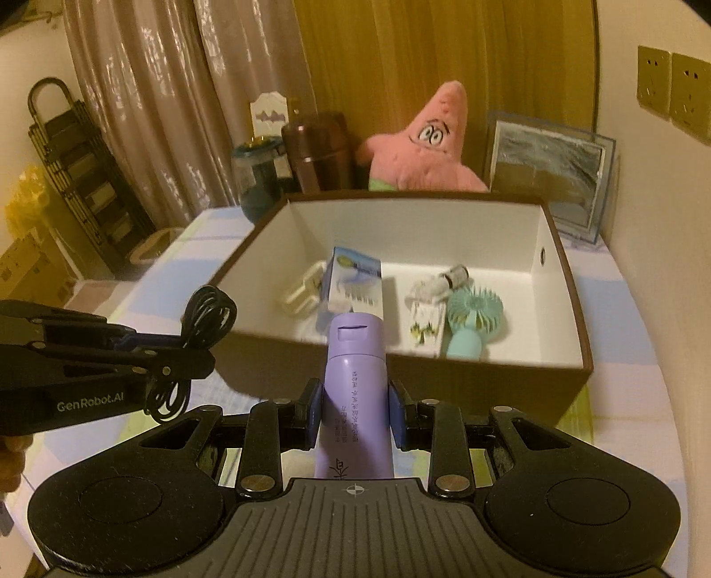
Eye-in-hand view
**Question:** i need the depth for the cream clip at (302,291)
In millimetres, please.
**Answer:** Close to 418 mm.

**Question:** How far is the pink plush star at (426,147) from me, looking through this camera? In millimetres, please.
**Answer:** About 444 mm.

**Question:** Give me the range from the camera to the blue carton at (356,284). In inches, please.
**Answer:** It's 15 in away.

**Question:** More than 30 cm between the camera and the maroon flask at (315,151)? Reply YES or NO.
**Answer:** YES

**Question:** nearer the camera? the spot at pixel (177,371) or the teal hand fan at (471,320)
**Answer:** The closer one is the spot at pixel (177,371).

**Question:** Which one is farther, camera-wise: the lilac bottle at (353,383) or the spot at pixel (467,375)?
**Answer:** That's the spot at pixel (467,375).

